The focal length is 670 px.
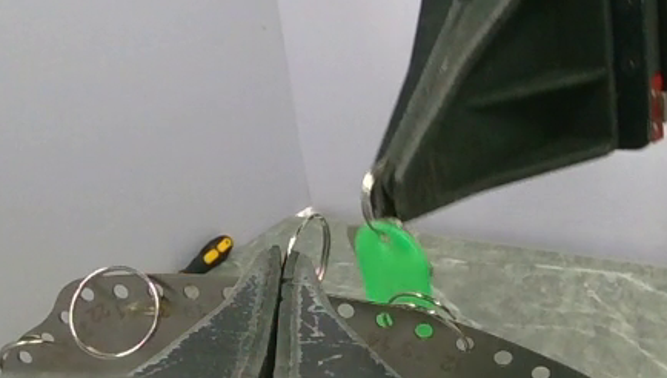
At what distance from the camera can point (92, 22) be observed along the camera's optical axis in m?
0.717

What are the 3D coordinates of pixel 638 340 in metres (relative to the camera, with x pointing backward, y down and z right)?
(-0.611, 0.138, 0.278)

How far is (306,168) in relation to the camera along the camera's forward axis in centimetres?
104.8

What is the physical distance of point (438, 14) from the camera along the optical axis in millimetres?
191

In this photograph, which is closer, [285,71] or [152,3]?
[152,3]

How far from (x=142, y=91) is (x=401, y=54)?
340 millimetres

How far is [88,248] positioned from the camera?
0.740m

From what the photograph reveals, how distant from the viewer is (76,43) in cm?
70.3

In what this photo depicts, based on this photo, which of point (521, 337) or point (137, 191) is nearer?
point (521, 337)

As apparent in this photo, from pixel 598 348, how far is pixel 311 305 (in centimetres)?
57.2

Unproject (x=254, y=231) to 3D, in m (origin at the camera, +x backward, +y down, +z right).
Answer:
(-0.967, 0.061, -0.116)

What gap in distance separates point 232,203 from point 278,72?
0.679ft

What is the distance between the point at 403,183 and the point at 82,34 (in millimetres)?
640

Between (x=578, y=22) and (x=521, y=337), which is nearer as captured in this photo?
(x=578, y=22)

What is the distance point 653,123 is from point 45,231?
64.3 centimetres

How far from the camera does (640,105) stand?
197mm

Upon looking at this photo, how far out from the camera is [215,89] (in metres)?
0.879

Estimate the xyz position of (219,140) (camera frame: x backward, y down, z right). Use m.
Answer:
(-0.891, -0.065, -0.155)

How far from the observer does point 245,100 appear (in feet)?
3.035

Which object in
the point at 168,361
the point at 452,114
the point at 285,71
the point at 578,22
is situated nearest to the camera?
the point at 168,361

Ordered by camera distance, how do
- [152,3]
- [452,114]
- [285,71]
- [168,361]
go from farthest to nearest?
[285,71] → [152,3] → [452,114] → [168,361]

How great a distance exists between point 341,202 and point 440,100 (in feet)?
2.831

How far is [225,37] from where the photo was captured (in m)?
0.880
